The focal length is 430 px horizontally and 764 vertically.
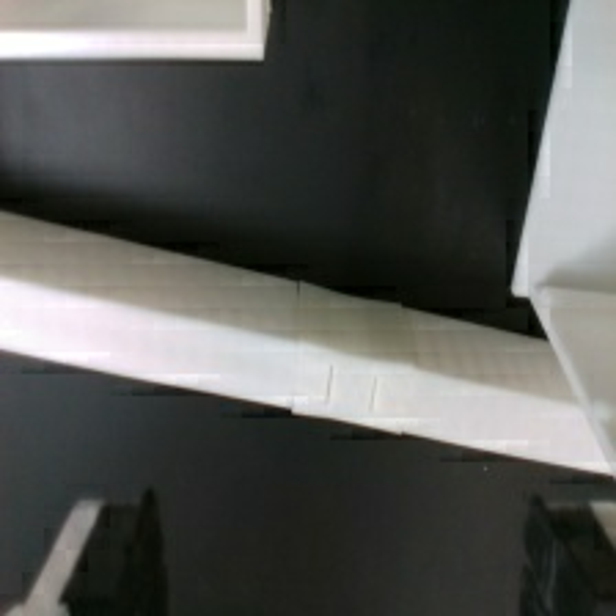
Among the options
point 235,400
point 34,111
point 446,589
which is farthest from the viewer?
point 446,589

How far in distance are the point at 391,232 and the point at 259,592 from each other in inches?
6.12

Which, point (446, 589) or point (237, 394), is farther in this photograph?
point (446, 589)

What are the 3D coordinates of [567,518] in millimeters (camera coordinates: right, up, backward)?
(46, -22, -79)

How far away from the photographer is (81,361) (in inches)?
7.25

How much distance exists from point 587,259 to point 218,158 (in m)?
0.173

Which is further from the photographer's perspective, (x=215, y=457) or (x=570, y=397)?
(x=215, y=457)

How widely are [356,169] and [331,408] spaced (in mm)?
61

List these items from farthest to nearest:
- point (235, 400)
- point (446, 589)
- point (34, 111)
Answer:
point (446, 589) → point (235, 400) → point (34, 111)

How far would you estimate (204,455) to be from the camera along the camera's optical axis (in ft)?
0.782

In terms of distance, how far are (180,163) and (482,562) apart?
21.9 centimetres

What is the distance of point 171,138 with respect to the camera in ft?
0.609

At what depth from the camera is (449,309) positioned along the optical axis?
0.216 meters

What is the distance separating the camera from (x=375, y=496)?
0.251 metres

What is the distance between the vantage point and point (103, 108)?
0.594 feet

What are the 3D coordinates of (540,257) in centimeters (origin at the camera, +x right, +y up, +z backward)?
(10.7, 1.2, -20.6)

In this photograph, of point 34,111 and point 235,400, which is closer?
point 34,111

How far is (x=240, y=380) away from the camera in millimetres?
190

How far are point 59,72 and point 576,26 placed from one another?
20.9cm

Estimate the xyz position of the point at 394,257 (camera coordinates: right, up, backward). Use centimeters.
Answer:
(3.9, 1.2, -20.6)

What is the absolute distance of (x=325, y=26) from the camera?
174mm

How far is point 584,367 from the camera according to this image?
179 mm

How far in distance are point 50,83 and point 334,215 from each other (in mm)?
122
